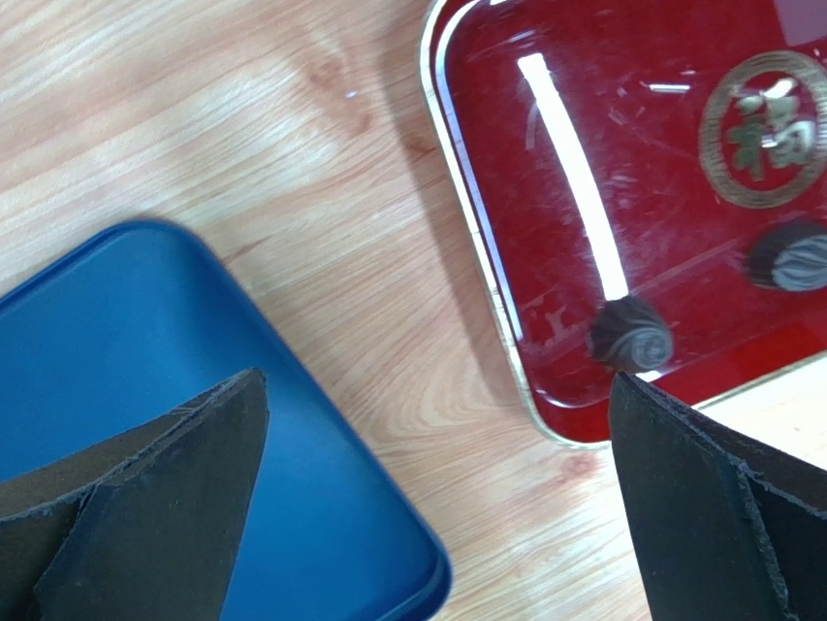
Someone directly in front of the camera, looking back at it, wants to face the red tray @ (x=687, y=100). Should they turn right or left? Left.
In the camera's view, shifting the gripper which way, right or left, would narrow the sideways gap to the blue lid @ (x=132, y=325)? Left.
